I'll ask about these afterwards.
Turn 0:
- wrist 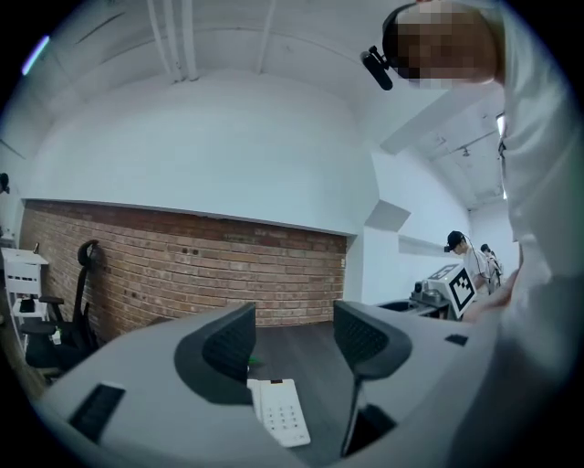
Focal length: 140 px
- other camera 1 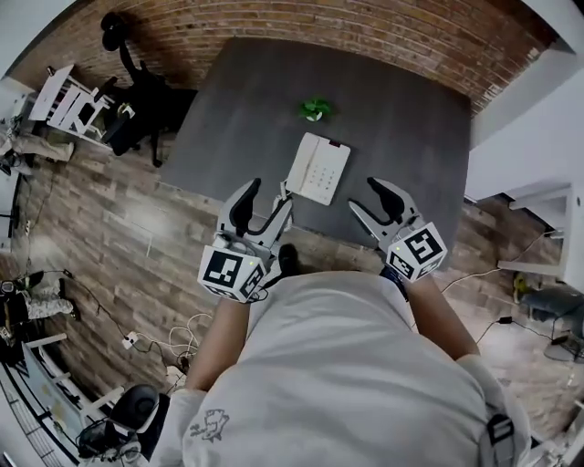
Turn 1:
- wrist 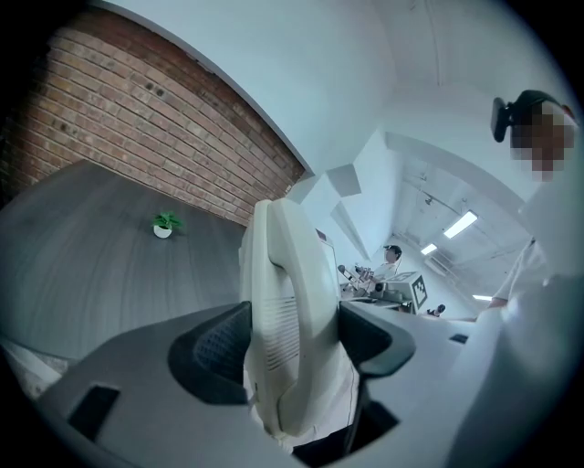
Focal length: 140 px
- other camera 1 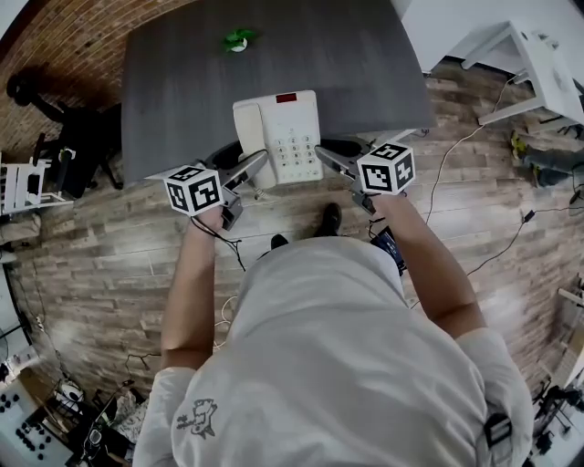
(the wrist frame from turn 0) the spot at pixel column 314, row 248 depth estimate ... 97.6 cm
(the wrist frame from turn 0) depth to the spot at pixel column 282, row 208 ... 80.4 cm
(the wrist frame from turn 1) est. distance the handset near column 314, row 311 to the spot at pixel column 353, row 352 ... 3.6 cm
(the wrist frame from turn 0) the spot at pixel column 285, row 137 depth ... 88.8 cm
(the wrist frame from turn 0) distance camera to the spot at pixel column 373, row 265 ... 86.8 cm
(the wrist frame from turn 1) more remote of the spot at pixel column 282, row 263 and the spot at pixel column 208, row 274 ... the spot at pixel column 208, row 274
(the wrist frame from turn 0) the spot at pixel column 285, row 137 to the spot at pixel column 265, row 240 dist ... 76.4 cm
